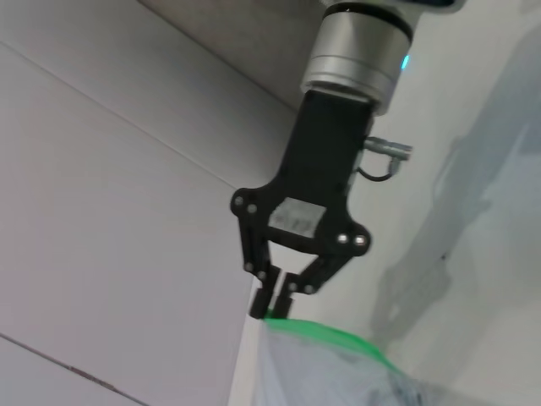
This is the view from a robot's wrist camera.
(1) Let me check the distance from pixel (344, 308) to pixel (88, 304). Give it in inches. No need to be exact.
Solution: 11 inches.
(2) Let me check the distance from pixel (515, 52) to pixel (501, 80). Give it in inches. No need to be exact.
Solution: 1 inch.
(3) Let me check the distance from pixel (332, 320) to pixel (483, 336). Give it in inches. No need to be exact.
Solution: 7 inches.
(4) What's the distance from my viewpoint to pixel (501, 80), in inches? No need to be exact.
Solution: 15 inches.
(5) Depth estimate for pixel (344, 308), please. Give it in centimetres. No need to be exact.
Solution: 43 centimetres.
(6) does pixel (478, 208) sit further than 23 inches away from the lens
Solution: Nope.
